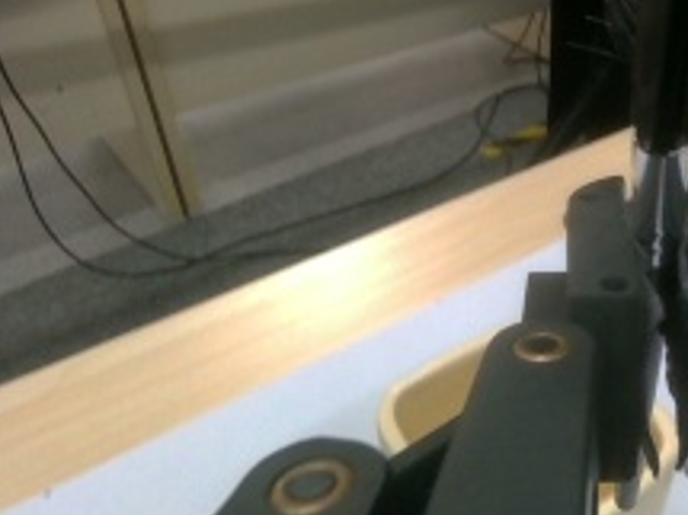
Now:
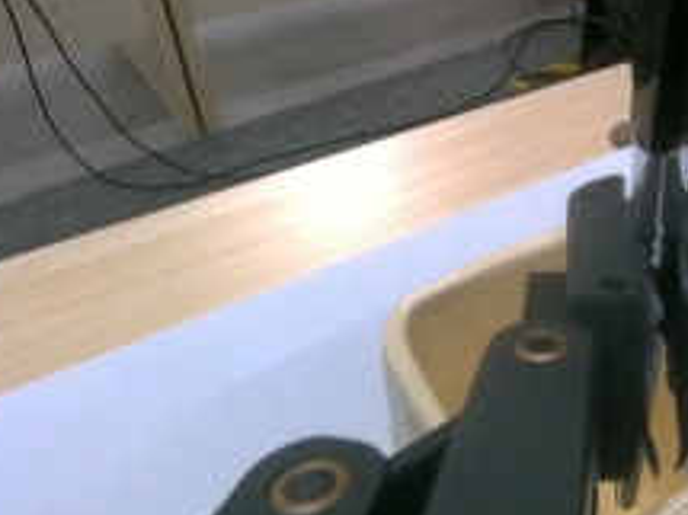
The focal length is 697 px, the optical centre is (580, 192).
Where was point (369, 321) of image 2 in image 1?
[363, 410]
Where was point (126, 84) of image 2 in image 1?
[111, 175]
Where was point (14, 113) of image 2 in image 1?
[3, 210]
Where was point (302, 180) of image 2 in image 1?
[297, 278]
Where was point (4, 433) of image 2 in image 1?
[70, 514]
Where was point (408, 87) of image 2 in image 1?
[384, 160]
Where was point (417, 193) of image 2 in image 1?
[397, 283]
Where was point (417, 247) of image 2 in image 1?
[399, 334]
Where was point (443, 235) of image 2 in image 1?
[421, 321]
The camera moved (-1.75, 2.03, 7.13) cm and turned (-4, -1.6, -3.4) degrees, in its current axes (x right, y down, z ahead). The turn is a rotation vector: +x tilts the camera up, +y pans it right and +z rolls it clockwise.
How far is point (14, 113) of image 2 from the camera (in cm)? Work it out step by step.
Match in image 1: (3, 210)
Lens distortion: too large to triangulate
Depth ≈ 120.0 cm
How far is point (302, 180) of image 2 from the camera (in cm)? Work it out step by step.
Match in image 1: (297, 278)
Lens distortion: small
With the camera's turn undone = (297, 278) rotated by (4, 1.6, 3.4) degrees = (318, 212)
Disparity in y = 212 - 180 = 32 px
Pixels from centre = 212 - 192 = 20 px
Depth = (focal length * move down - pixels from centre * move ahead) / disparity = (697 * 2.03 - 20 * 7.13) / 32 = (1414.91 - 142.6) / 32 = 1272.31 / 32 = 39.8 cm
